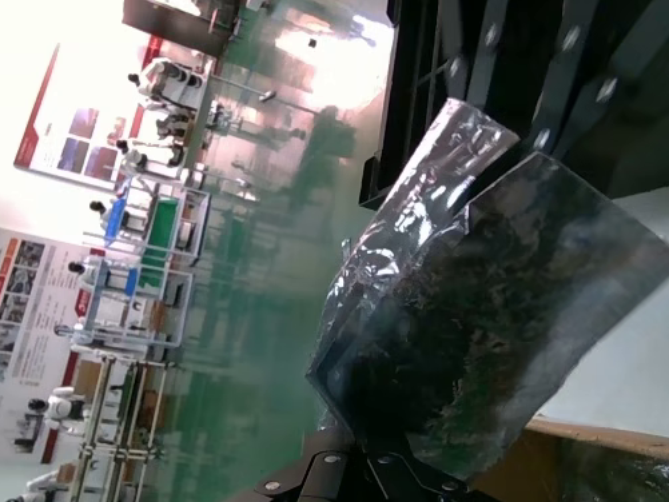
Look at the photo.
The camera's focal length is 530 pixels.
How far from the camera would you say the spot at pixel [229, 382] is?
433.1cm.

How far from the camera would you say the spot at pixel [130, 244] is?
609.5cm.

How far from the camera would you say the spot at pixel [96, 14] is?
675.9cm.

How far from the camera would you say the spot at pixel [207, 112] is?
459.1cm.

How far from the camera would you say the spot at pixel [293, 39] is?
479.6cm.

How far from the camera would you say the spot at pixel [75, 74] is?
661.6cm.

